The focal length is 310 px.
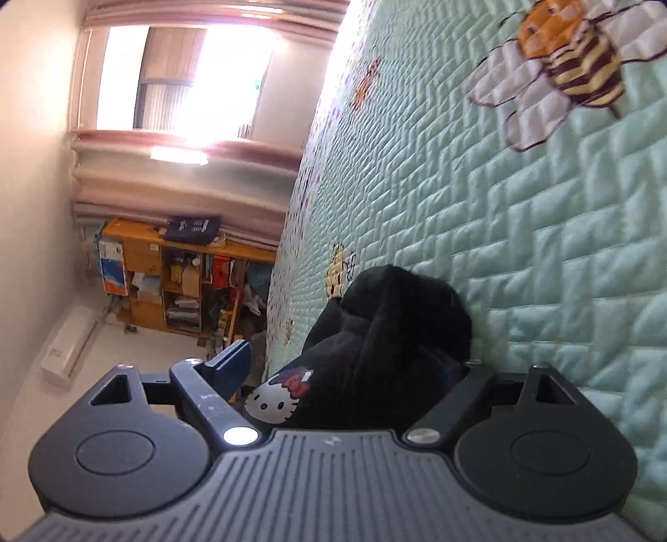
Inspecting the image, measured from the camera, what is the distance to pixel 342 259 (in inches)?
14.60

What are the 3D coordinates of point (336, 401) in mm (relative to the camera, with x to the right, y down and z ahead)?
(0, 50, 113)

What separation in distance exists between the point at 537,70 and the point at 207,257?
2.40 m

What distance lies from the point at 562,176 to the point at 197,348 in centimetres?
289.7

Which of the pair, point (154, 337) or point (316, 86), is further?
point (154, 337)

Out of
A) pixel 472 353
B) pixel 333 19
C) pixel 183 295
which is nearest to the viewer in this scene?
pixel 472 353

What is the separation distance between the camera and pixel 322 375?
119 mm

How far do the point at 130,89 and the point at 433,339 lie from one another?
3.27m

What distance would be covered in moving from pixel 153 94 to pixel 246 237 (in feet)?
6.05

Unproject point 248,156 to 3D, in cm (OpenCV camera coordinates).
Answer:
(-63.2, -84.4, 211.0)

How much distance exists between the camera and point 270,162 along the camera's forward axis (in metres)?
2.14

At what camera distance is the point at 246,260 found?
89.83 inches

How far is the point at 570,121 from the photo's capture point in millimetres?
81

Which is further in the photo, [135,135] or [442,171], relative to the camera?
[135,135]

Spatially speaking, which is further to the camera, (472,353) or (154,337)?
(154,337)

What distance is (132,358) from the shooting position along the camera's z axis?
2.21 meters

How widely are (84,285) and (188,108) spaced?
2098 millimetres

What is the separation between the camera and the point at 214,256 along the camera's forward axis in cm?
221.2

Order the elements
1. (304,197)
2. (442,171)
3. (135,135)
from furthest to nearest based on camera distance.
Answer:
(135,135) > (304,197) > (442,171)

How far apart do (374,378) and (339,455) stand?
0.07 metres

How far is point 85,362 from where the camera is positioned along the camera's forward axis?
194.9 centimetres

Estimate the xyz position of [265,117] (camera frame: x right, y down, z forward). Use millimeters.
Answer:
(-503, -1124, 2025)

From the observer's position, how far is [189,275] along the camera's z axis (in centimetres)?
230.7
